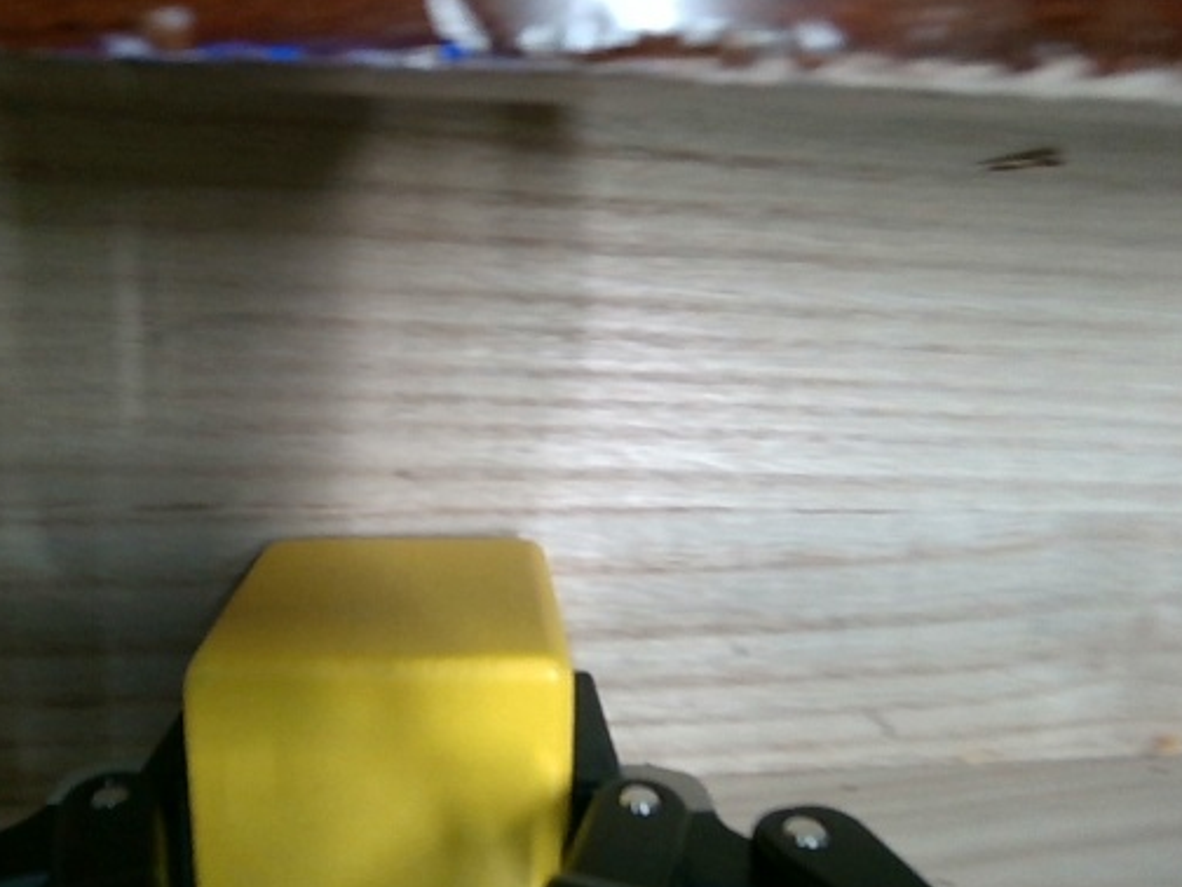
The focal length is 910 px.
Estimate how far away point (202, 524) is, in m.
0.16
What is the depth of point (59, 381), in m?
0.15
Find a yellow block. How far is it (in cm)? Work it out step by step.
Location: (378, 691)
Edge pixels: (188, 745), (571, 745)
Apparent size = 571 - 188 = 383 px
Physical size ~ 4.9 cm
Depth = focal length * physical size / apparent size = 910 * 4.9 / 383 = 11.6 cm
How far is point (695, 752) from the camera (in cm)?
18.0
